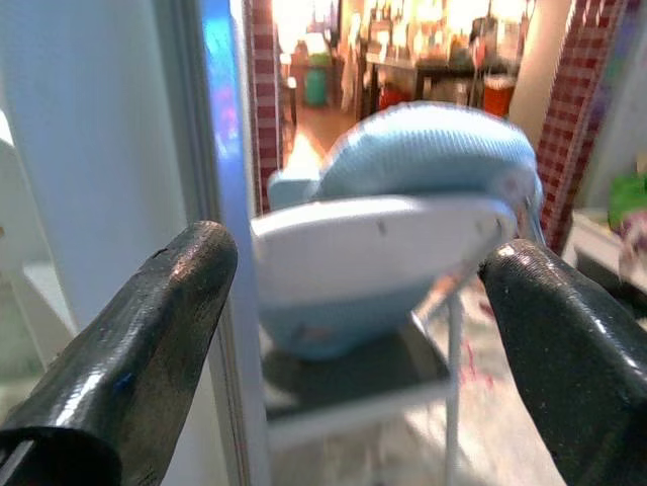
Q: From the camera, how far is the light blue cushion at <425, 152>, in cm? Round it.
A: 43cm or so.
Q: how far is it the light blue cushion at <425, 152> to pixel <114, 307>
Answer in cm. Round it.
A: About 41cm, straight-line.
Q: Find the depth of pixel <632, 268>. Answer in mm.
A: It's roughly 1066mm from the lens.
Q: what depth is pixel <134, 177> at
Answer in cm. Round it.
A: It's roughly 25cm from the lens.
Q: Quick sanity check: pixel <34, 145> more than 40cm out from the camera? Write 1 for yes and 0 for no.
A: 0
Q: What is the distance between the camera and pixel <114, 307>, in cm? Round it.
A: The depth is 7cm.
